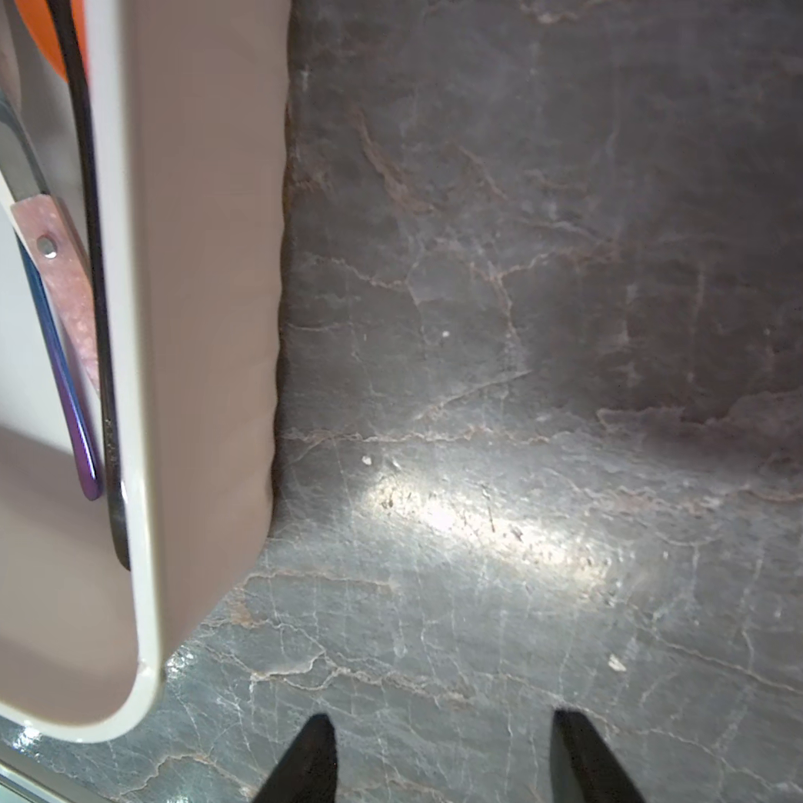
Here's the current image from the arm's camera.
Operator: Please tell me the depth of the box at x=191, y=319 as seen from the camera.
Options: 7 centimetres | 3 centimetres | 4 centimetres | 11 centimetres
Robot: 11 centimetres
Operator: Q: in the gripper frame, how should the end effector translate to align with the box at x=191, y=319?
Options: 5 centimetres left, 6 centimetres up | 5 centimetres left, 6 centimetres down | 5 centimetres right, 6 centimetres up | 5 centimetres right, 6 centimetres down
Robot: 5 centimetres left, 6 centimetres up
